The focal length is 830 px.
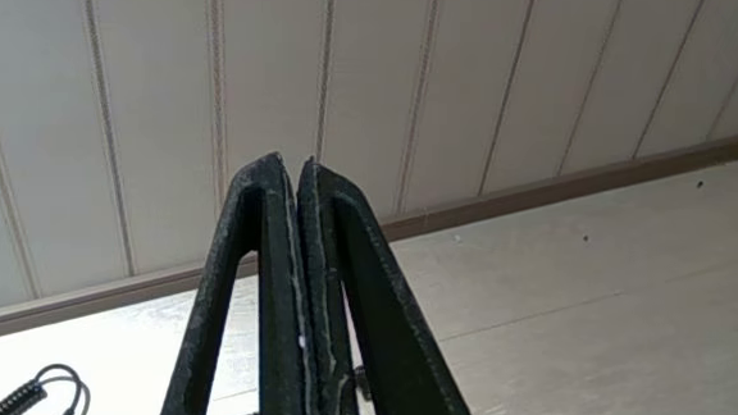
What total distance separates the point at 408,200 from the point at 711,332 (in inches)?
14.22

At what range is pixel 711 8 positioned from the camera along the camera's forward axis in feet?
3.25

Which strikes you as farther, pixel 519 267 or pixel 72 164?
pixel 519 267

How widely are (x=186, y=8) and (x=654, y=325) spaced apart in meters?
0.62

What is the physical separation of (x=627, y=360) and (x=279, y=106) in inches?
18.28

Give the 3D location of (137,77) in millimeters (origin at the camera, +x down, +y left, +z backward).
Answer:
(-125, 224, -764)

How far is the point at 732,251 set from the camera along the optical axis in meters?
1.06

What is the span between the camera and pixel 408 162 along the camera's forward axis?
3.240 ft

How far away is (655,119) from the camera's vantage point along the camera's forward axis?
1099mm

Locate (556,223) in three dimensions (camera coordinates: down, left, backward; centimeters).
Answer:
(2.1, -22.3, -107.3)

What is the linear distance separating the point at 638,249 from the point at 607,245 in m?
0.04

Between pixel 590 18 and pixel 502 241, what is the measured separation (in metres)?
0.28

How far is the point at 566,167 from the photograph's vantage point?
1102 mm

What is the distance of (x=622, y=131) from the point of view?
109.2 cm

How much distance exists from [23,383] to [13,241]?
0.525 ft

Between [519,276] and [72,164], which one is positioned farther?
[519,276]

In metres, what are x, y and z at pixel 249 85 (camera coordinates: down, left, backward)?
(-0.123, 0.124, -0.822)

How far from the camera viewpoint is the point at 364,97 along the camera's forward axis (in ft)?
2.92

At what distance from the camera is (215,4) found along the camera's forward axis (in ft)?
2.43

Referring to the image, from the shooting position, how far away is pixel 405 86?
2.958 ft

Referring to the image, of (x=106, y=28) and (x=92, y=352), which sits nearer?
(x=106, y=28)
